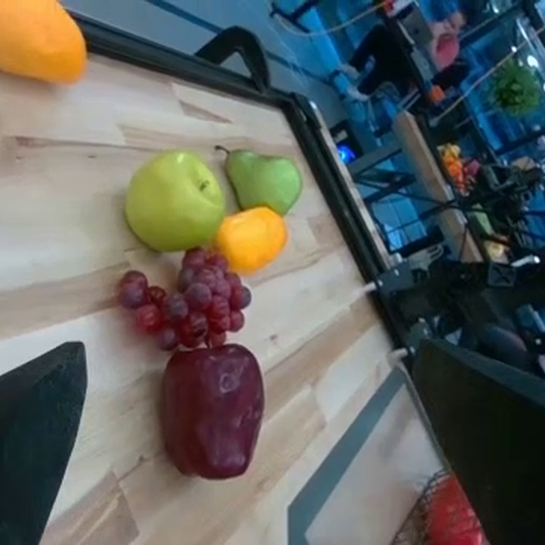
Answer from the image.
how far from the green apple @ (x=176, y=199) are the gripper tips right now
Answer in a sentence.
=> The gap is 10.3 inches.
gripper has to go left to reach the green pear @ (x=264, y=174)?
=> no
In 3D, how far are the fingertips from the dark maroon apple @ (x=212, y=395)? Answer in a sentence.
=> That's about 7.7 inches.
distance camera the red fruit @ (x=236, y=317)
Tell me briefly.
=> 14.6 inches from the camera.
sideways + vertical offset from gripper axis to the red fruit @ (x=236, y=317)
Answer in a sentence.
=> Move the gripper 0.5 inches to the right and 3.9 inches down.
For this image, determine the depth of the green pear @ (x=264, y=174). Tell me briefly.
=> Roughly 20.1 inches from the viewpoint.
